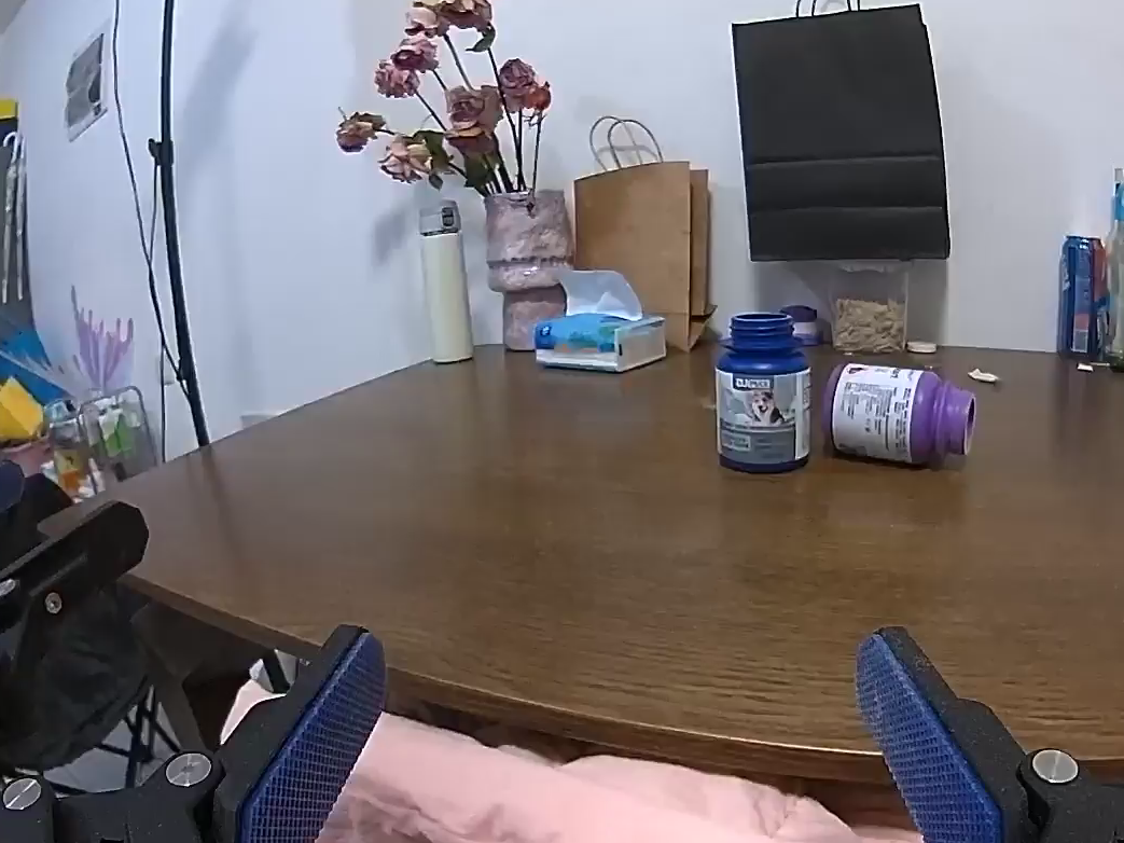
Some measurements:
[request] Hey, how would you shift the tissue box at pixel <601, 337> so it ends up where the blue bottle at pixel <762, 396> is? Use the camera's left/right, up/down and forward/back. (in centimeters) Round it.
[reply] 11 cm to the right, 9 cm down, 35 cm back
[request] Is the purple bottle at pixel <897, 413> closer to the camera or farther from it than the tissue box at pixel <601, 337>?
[reply] closer
[request] Is the blue bottle at pixel <762, 396> narrow enough to fit between fingers with a 2.8 cm opening?
[reply] no
[request] Relative to the tissue box at pixel <601, 337>, is the purple bottle at pixel <897, 413> on the left or the right in the image?
[reply] right
